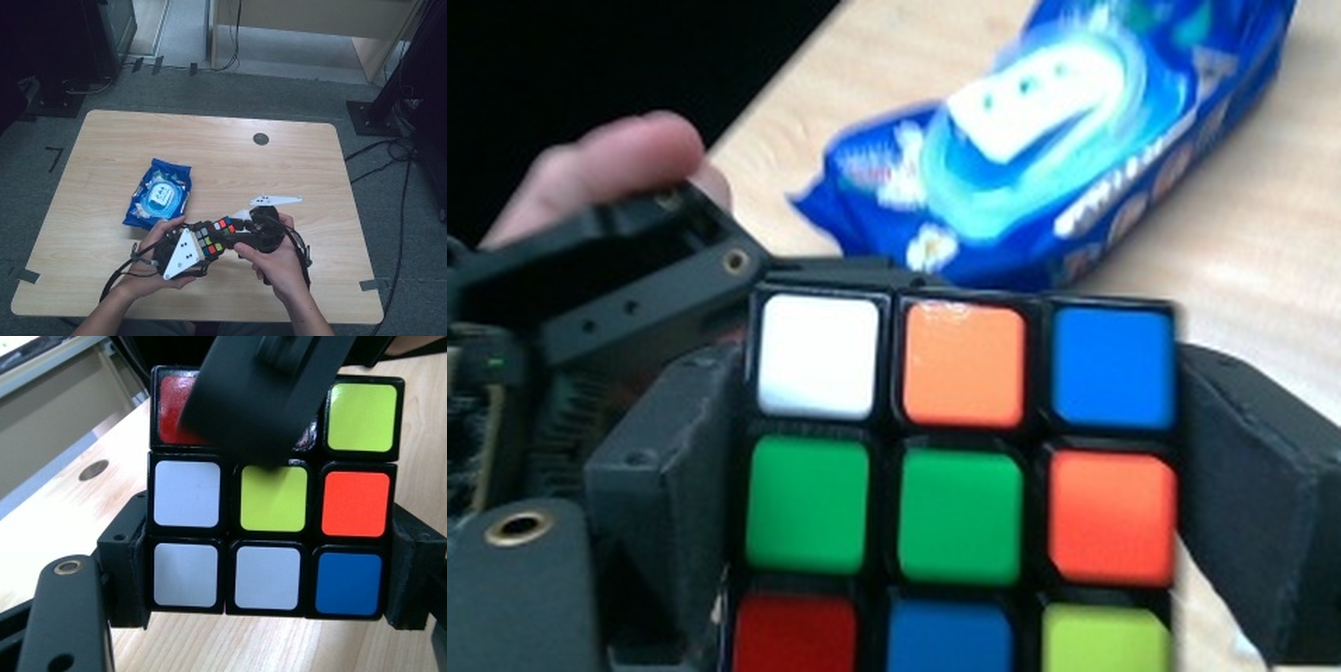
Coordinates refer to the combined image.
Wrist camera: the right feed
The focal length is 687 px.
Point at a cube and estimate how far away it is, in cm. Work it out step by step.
Location: (960, 516)
Endpoints: (959, 453), (959, 582)
Apparent size = 582 - 453 = 129 px
Actual size ≈ 1.5 cm
Distance from the camera = focal length * actual size / apparent size = 687 * 1.5 / 129 = 8.0 cm
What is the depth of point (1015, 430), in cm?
8.4
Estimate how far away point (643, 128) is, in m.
0.13
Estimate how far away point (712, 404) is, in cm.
8.0
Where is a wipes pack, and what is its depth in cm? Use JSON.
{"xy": [1081, 142], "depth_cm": 26.2}
